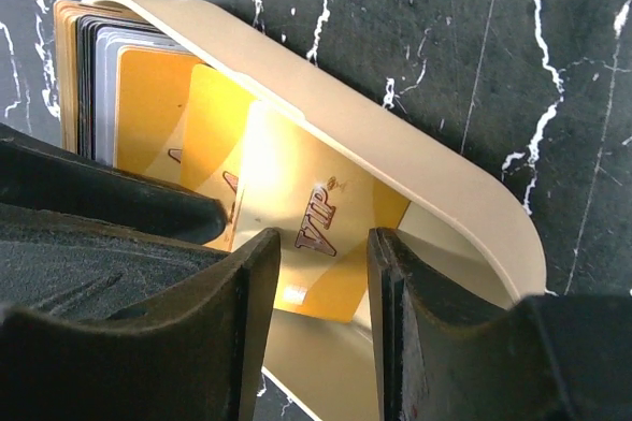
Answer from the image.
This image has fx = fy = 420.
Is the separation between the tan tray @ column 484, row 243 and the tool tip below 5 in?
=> Yes
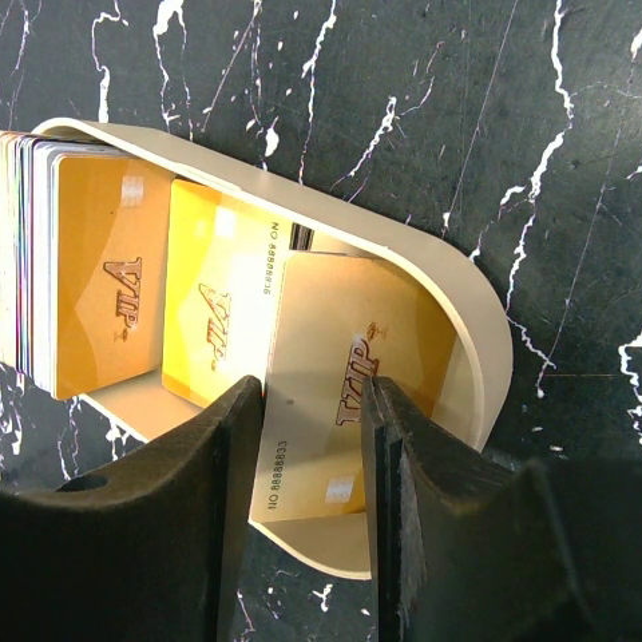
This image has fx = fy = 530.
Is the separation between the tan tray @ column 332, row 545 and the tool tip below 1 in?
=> No
